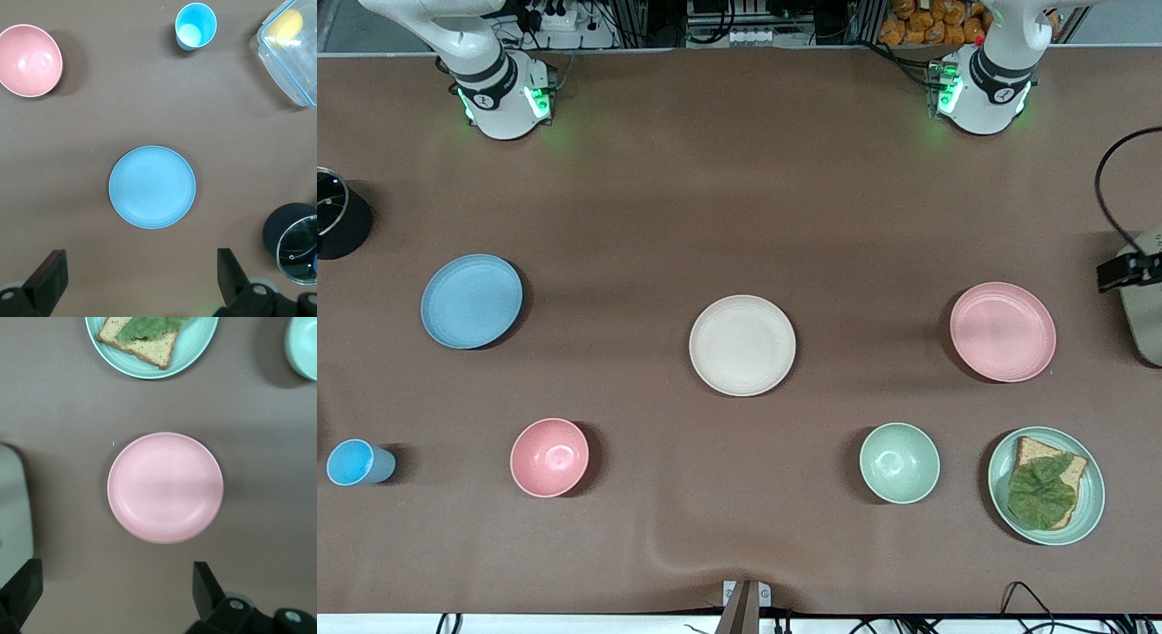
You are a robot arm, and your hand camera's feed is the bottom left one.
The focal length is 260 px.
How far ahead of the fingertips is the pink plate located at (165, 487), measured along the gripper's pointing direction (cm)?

About 30.5 cm

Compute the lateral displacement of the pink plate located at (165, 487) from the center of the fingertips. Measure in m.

Right by 0.067 m

